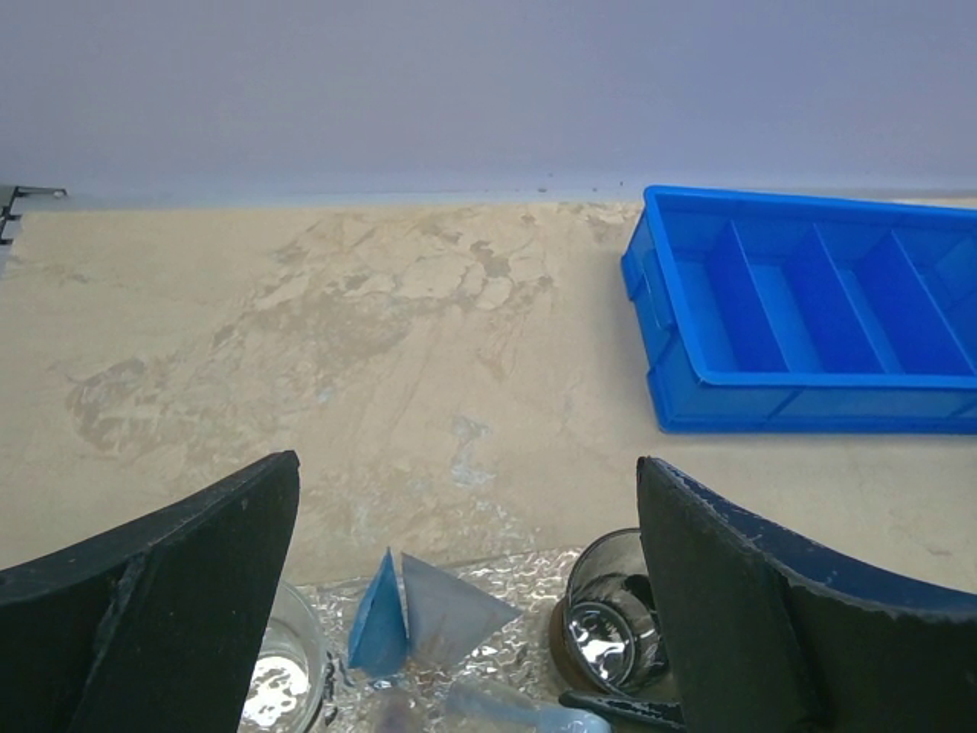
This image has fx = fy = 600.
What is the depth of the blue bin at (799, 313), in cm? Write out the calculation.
Real size: about 20.7 cm
Opposite edges: (798, 432), (800, 198)
Apparent size = sqrt((800 - 798)^2 + (432 - 198)^2) = 234 px
Depth = focal length * real size / apparent size = 600 * 20.7 / 234 = 53.1 cm
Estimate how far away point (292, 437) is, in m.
0.428
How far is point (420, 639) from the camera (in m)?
0.274
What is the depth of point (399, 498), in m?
0.414
